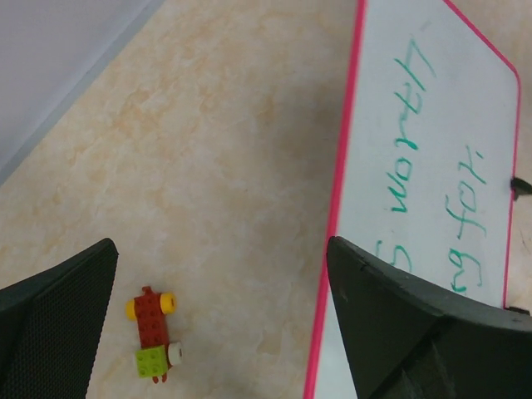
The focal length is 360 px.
- With 0.019 metres more along my pointing direction, would I still be short of the lime-green brick at (152,365)?
- Yes
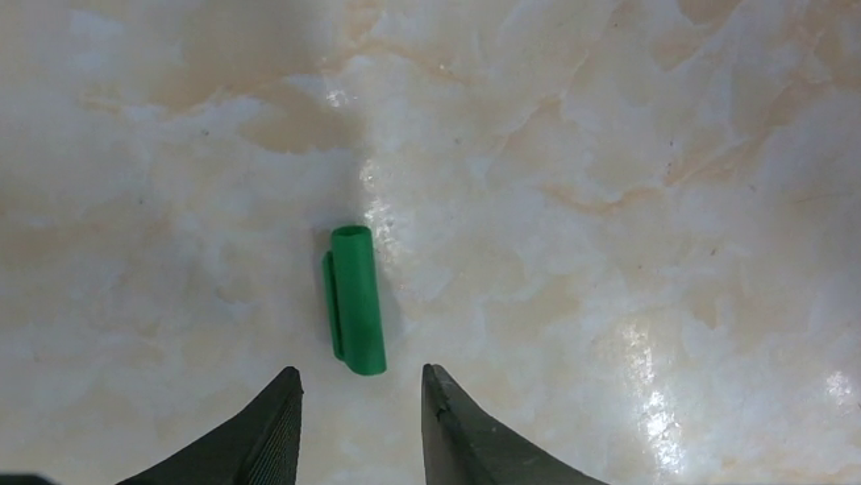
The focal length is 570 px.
- With 0.01 metres more along my pointing direction, would I still be short of the green cap at (346,262)?
- Yes
